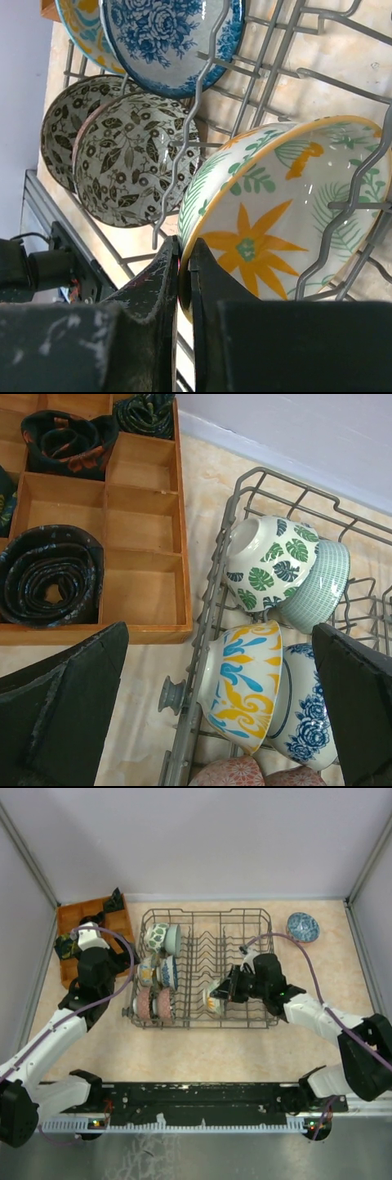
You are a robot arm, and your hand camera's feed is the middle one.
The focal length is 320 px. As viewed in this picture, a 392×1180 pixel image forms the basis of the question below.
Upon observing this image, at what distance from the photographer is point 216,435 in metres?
0.51

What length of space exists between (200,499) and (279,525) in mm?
167

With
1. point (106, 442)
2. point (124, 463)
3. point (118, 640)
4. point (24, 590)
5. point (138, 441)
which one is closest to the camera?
point (118, 640)

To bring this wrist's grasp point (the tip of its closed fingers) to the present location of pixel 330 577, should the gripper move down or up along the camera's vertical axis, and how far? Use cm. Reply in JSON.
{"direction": "up", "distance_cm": 3.2}

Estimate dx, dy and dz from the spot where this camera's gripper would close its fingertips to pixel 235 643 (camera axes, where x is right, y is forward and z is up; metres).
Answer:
(0.021, 0.110, -0.024)

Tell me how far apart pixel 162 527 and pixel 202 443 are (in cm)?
18.3

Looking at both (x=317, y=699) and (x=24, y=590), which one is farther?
(x=24, y=590)

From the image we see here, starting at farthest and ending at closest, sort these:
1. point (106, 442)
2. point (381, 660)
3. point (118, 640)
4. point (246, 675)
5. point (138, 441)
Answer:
point (138, 441), point (106, 442), point (246, 675), point (118, 640), point (381, 660)

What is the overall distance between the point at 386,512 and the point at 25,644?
590 millimetres

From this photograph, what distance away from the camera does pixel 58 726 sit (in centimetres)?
9.5

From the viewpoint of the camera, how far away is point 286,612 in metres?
0.34

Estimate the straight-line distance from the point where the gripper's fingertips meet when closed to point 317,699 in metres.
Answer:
0.15

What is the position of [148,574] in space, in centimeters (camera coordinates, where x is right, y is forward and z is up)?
(-5.5, 37.7, 1.9)

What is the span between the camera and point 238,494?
347mm

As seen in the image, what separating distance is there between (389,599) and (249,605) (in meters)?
0.27

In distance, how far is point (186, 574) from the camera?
34.2 centimetres

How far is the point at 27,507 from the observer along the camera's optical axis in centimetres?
35.7

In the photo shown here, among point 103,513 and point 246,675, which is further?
point 103,513

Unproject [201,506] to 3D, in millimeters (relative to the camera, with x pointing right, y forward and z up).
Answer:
(8, 446, 117)

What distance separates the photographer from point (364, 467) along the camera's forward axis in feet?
1.69

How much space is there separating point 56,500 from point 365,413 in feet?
1.44

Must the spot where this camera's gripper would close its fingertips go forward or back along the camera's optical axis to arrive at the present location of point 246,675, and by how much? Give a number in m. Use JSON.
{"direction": "forward", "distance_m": 0.091}

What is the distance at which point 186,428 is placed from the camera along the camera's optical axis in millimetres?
504

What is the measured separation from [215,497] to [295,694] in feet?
1.00

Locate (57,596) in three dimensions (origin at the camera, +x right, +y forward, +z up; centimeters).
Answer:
(-14.2, 33.7, -0.6)

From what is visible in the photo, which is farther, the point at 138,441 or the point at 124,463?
the point at 124,463

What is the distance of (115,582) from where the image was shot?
1.189 ft
